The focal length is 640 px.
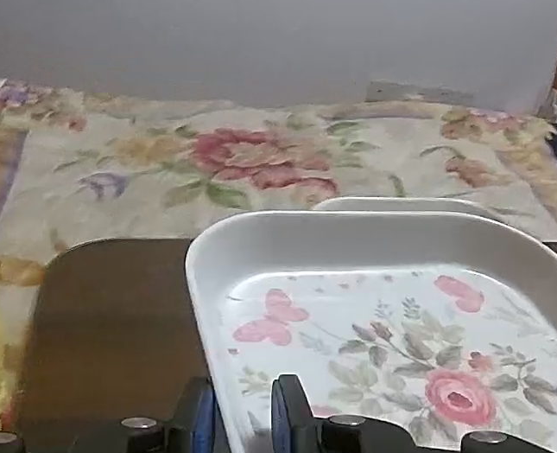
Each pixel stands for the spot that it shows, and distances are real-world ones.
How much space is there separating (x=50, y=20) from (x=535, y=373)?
201.1 centimetres

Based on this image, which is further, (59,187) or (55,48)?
(55,48)

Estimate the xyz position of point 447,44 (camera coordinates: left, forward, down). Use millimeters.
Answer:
(-593, 2142, -636)

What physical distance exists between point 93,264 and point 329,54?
6.091 ft

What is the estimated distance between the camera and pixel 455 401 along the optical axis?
177mm

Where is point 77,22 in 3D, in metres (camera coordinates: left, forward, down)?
(0.635, 1.912, -0.654)

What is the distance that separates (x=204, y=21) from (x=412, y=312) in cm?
192.3

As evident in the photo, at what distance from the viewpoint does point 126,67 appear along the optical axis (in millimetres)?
2013

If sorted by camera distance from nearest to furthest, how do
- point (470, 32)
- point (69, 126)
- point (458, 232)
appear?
point (458, 232) → point (69, 126) → point (470, 32)

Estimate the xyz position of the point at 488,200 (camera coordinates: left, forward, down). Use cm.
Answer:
(-38.3, 113.6, -4.9)

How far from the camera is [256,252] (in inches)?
8.22

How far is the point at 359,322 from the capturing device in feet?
0.650

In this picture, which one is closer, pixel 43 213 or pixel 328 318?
pixel 328 318

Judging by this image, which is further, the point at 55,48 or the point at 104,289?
the point at 55,48

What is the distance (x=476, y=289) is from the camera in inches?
8.98

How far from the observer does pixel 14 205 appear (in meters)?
0.874

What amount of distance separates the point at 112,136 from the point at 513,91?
164.3 centimetres

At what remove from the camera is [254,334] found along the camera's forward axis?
0.186 metres

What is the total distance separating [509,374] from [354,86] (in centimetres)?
205.7

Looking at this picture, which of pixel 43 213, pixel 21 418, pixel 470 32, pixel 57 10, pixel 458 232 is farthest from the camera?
pixel 470 32

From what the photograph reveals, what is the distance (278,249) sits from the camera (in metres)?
0.212

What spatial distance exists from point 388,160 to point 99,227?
0.596 meters

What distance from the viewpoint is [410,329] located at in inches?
7.86
